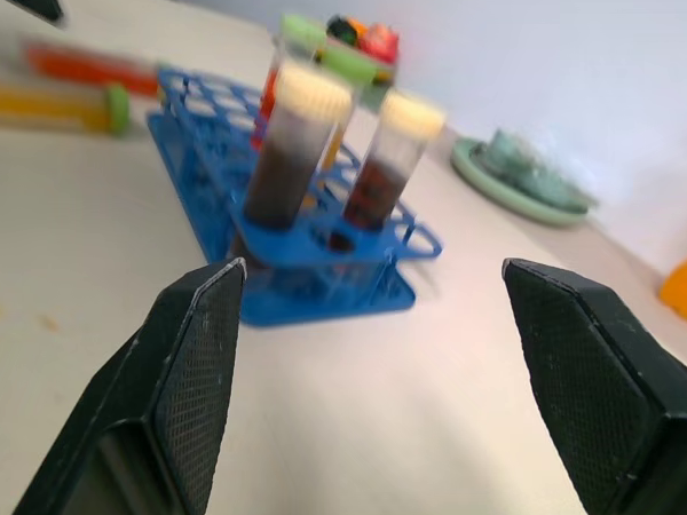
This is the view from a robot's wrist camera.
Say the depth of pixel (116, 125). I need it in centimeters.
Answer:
32.3
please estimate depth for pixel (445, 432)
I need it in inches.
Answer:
8.8
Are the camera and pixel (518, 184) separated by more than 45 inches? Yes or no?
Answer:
No.
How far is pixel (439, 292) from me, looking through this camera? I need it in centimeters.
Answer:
32.9
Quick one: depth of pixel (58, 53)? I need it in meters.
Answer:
0.353
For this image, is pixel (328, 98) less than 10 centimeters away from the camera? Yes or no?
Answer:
No.
